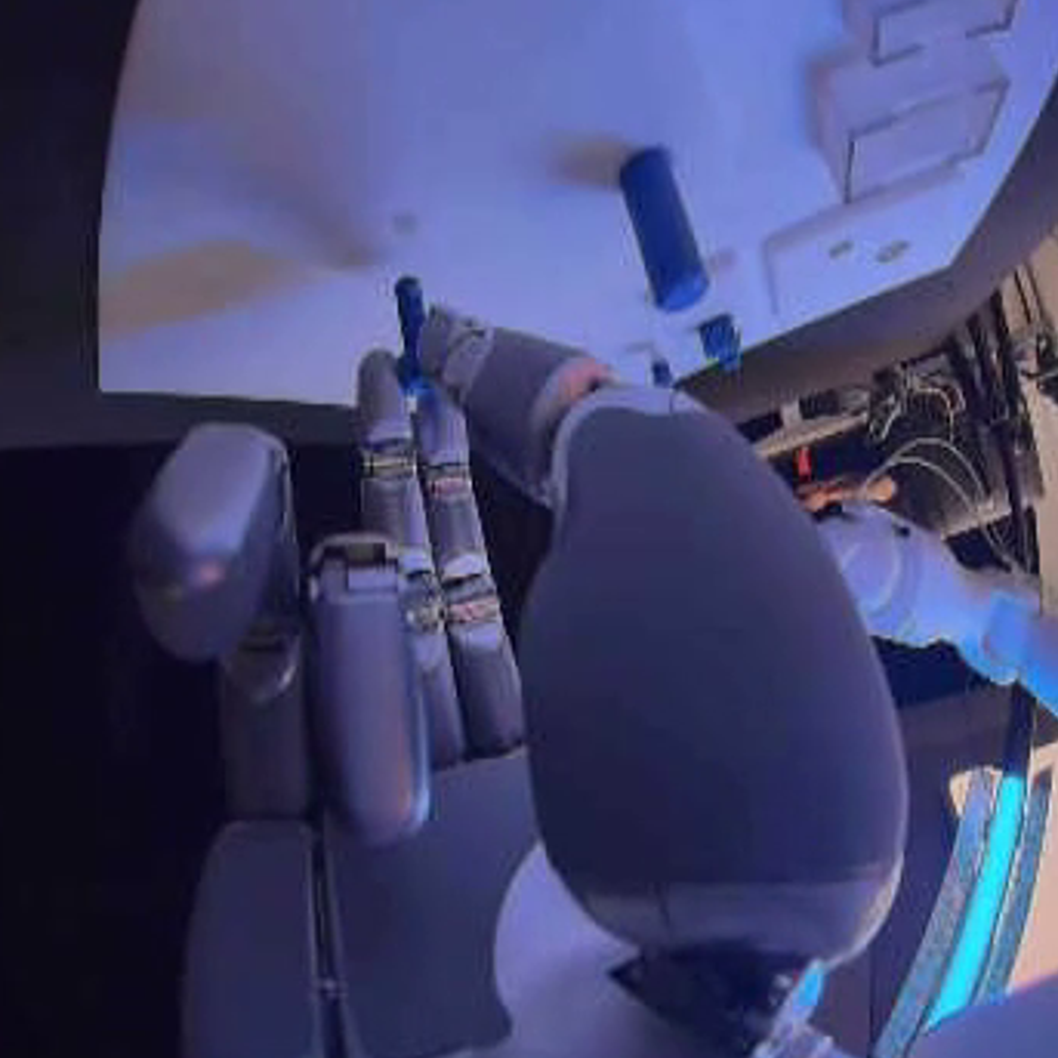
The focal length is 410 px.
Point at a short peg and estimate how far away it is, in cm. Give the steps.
Location: (661, 226)
Edge pixels: (639, 149), (686, 309)
Size in the image = sqrt((686 - 639)^2 + (309 - 149)^2) = 167 px
Real size ≈ 4.3 cm
Distance = focal length * real size / size in the image = 410 * 4.3 / 167 = 10.6 cm
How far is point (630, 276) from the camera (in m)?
0.181
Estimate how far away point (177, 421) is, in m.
0.162
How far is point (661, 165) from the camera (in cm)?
10.1
